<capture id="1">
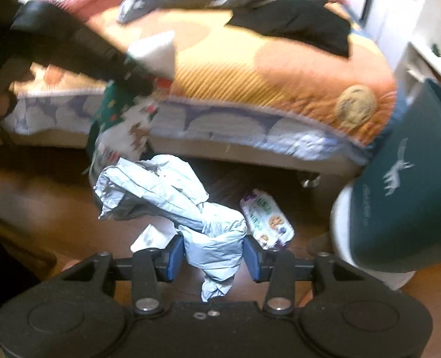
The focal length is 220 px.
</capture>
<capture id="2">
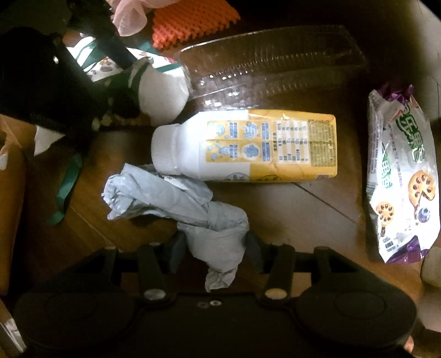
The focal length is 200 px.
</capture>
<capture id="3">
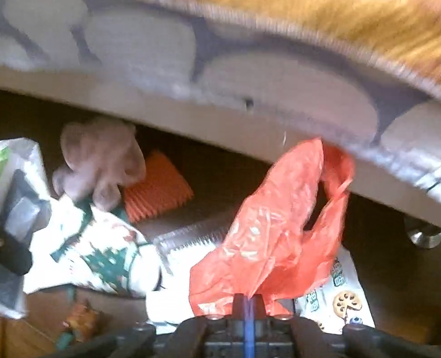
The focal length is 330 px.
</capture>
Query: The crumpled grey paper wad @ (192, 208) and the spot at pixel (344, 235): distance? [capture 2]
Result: roughly 14.4 centimetres
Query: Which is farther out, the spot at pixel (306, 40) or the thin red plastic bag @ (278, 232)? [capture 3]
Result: the spot at pixel (306, 40)
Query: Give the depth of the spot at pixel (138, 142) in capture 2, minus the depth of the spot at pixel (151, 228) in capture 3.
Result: -27.9 centimetres
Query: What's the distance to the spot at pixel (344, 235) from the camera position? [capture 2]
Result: roughly 16.5 centimetres
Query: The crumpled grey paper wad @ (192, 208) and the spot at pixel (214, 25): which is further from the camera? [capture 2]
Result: the spot at pixel (214, 25)
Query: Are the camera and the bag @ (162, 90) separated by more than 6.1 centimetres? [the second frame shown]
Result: yes
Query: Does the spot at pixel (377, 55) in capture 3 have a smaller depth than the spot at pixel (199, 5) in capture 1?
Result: yes
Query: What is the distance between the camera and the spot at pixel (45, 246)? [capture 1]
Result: roughly 52.5 centimetres
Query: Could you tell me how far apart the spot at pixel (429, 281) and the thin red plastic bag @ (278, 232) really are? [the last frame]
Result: roughly 41.9 centimetres
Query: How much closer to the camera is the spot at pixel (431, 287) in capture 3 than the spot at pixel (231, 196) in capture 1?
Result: 18.3 centimetres
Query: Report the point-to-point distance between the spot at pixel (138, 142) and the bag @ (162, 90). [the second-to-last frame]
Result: roughly 6.3 centimetres
